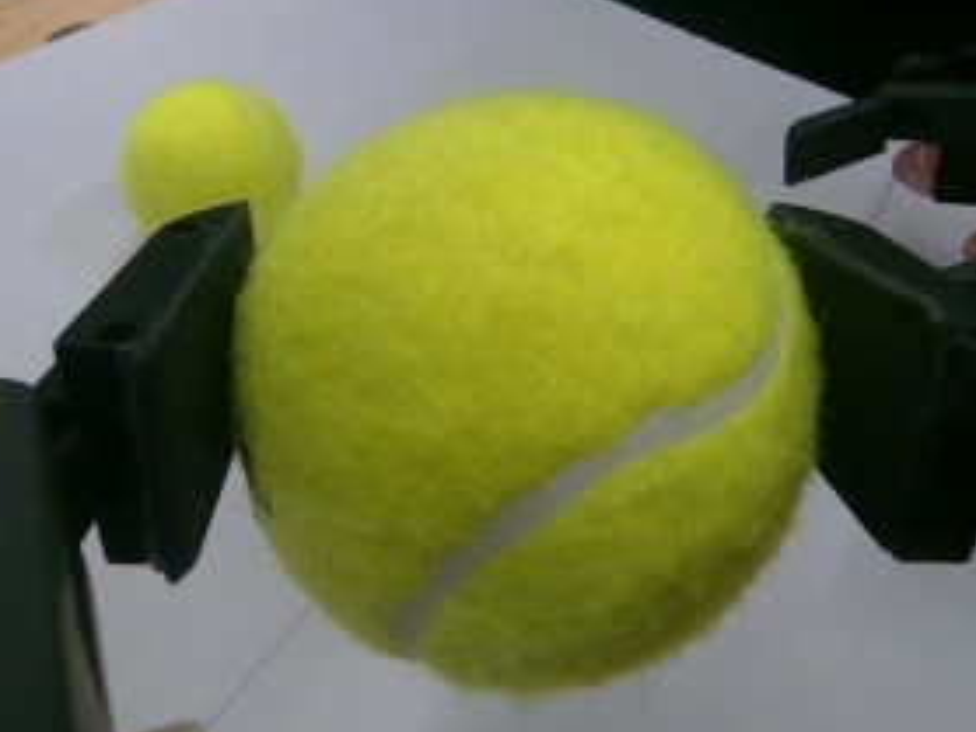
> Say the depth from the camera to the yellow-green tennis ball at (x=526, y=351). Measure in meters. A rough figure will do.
0.06m
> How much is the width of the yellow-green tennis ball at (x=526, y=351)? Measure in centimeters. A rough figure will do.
5cm
